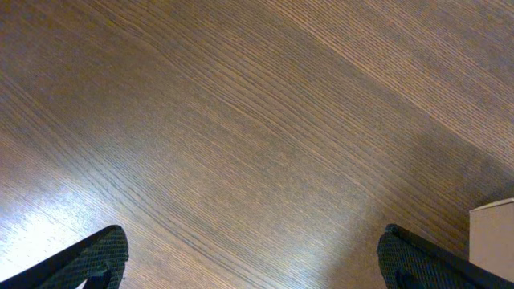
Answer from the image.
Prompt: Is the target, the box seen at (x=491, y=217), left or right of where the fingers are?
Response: Right

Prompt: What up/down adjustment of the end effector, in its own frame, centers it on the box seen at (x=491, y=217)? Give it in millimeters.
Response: 93mm down

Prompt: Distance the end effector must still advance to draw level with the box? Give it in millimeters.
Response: 114mm

